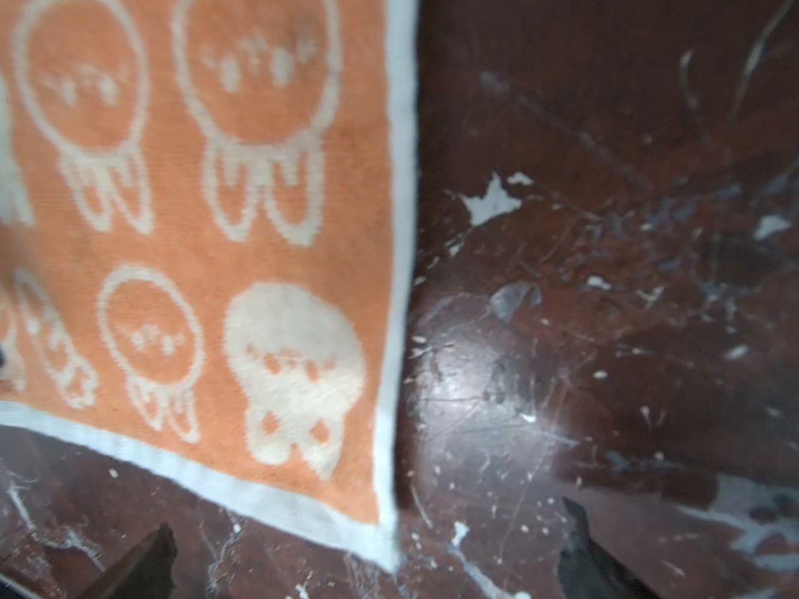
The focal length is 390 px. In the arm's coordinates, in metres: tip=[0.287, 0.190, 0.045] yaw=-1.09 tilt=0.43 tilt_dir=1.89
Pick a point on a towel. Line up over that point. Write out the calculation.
Towel: pixel (135, 153)
Going straight down, the gripper lands at: (404, 448)
Gap right in the picture ≈ -0.089 m
Gap up in the picture ≈ 0.082 m
Picture right, in the arm's axes = (cos(yaw), sin(yaw)) = (cos(-1.09), sin(-1.09)) = (0.462, -0.887)
Picture up, in the arm's axes = (-sin(yaw), cos(yaw)) = (0.887, 0.462)
Move = gap right * picture right + gap up * picture up = -0.089 * (0.462, -0.887) + 0.082 * (0.887, 0.462) = (0.032, 0.117) m
New position = tip + move = (0.287, 0.190) + (0.032, 0.117) = (0.319, 0.307) m
Length of the move = sqrt(0.032^2 + 0.117^2) = 0.121 m
Lined up already (within 0.02 m)? 0.121 >= 0.02, so no
